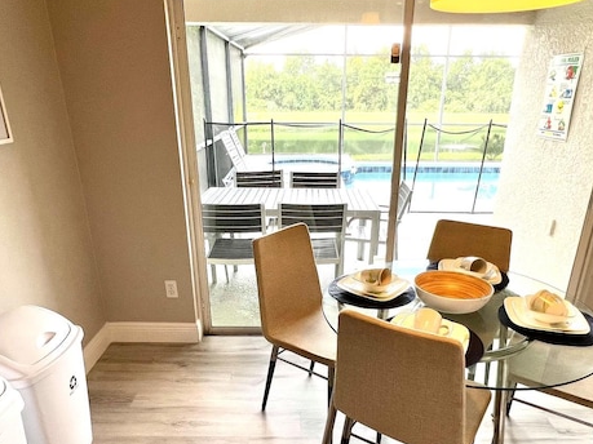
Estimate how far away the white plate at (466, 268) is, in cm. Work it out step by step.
Endpoints: (439, 261), (502, 280)
Real size: about 28.7 cm
Apparent size = sqrt((502 - 439)^2 + (280 - 261)^2) = 66 px
Focal length: about 440 px
Distance from the camera = focal length * real size / apparent size = 440 * 28.7 / 66 = 191.3 cm
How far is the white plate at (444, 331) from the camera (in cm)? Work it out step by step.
Endpoints: (394, 315), (469, 343)
Real size: about 26.2 cm
Apparent size = sqrt((469 - 394)^2 + (343 - 315)^2) = 80 px
Distance from the camera = focal length * real size / apparent size = 440 * 26.2 / 80 = 144.1 cm
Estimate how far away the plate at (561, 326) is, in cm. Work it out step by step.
Endpoints: (504, 309), (587, 320)
Real size: about 29.8 cm
Apparent size = sqrt((587 - 504)^2 + (320 - 309)^2) = 84 px
Distance from the camera = focal length * real size / apparent size = 440 * 29.8 / 84 = 156.1 cm
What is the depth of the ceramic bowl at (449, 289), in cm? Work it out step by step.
Endpoints: (414, 287), (493, 293)
Real size: about 31.7 cm
Apparent size = sqrt((493 - 414)^2 + (293 - 287)^2) = 79 px
Distance from the camera = focal length * real size / apparent size = 440 * 31.7 / 79 = 176.6 cm
